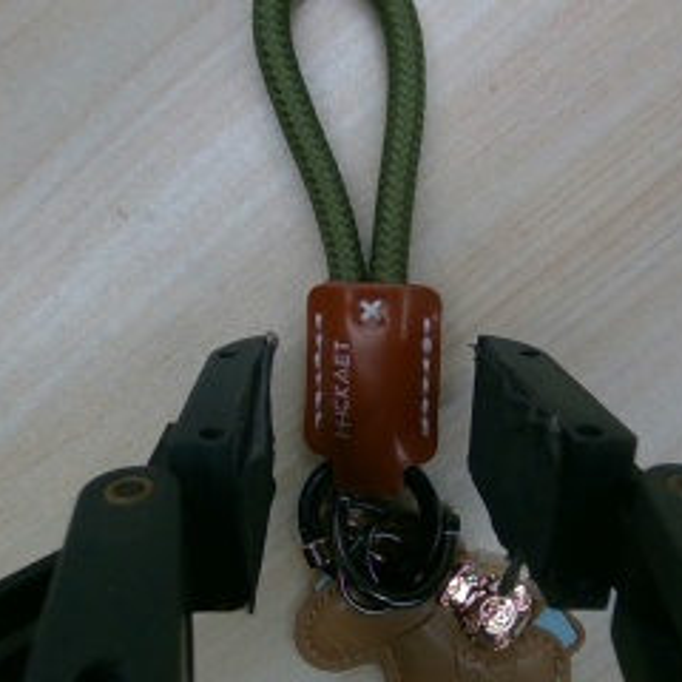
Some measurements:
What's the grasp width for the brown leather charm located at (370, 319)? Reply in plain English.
Something like 2.4 centimeters.
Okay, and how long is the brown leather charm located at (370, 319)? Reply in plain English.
Somewhere around 3.9 centimeters.
